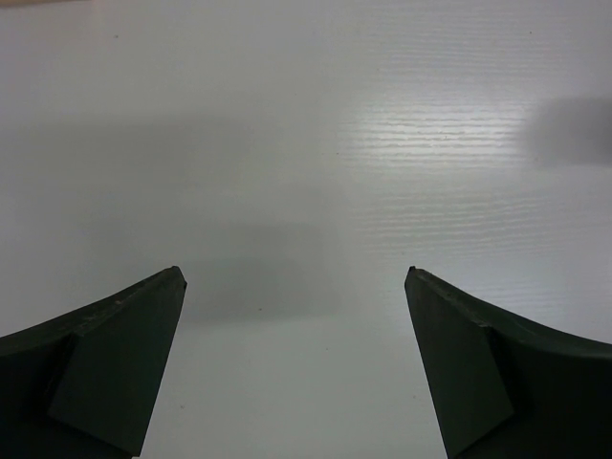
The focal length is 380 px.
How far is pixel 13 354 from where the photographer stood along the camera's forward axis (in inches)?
2.63

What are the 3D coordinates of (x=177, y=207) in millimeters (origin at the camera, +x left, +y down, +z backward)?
(87, -15, -246)

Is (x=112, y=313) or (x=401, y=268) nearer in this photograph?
(x=112, y=313)

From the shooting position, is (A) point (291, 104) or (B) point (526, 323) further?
(A) point (291, 104)

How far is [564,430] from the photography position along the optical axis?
0.063 m

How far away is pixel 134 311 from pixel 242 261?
0.146 metres

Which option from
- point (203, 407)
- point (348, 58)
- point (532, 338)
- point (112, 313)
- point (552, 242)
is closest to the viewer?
point (532, 338)

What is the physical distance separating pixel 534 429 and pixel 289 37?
0.225 meters

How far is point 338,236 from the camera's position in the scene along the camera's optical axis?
25.2 centimetres

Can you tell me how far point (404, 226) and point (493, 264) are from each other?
0.070 m

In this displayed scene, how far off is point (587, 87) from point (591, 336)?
0.175 metres

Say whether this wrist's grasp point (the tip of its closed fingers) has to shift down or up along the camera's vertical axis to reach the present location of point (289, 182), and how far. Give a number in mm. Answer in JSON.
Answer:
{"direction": "up", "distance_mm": 49}

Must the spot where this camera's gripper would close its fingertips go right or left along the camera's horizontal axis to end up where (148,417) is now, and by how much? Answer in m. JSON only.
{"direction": "left", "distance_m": 0.045}

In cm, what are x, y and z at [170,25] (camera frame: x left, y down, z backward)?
(8.3, -12.3, -22.2)

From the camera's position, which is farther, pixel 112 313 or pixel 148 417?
pixel 148 417

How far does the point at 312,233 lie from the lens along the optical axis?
0.251 m

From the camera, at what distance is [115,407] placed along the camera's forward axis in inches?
3.87

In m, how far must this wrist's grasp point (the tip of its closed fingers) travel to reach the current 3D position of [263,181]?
0.109

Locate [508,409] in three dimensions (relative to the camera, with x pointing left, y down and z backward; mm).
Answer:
(-41, 37, -76)

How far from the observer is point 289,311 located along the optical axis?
263mm

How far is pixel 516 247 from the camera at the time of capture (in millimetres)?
256

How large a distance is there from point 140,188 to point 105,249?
49mm

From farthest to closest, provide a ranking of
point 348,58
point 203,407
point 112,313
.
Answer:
point 203,407 → point 348,58 → point 112,313

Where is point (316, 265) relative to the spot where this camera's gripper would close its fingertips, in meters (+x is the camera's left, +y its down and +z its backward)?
(-0.011, 0.006, -0.107)

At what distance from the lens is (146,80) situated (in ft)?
0.750

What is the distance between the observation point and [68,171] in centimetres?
23.9

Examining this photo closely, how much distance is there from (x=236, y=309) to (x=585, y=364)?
0.230 m
